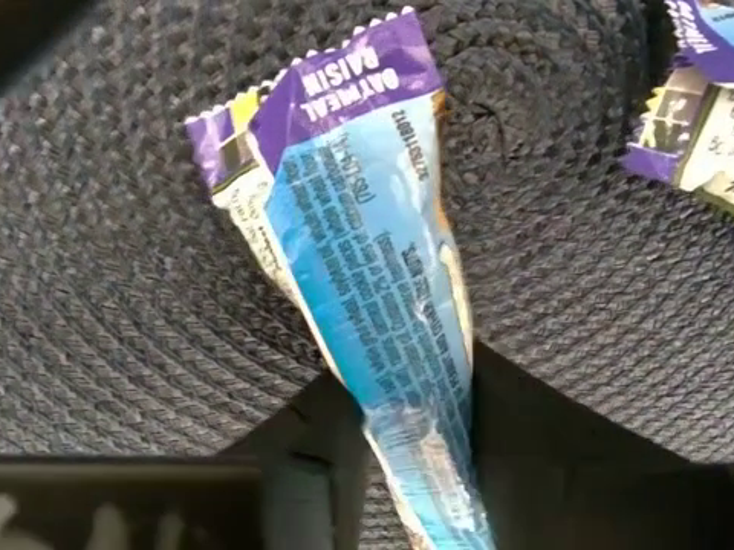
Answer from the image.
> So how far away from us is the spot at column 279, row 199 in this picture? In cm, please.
Around 7.9 cm.
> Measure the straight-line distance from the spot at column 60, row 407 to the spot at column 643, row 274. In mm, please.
roughly 142 mm
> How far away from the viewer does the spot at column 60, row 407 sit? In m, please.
Somewhere near 0.117 m.
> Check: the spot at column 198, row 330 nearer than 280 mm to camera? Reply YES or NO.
YES.
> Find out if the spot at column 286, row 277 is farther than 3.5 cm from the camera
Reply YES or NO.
YES.
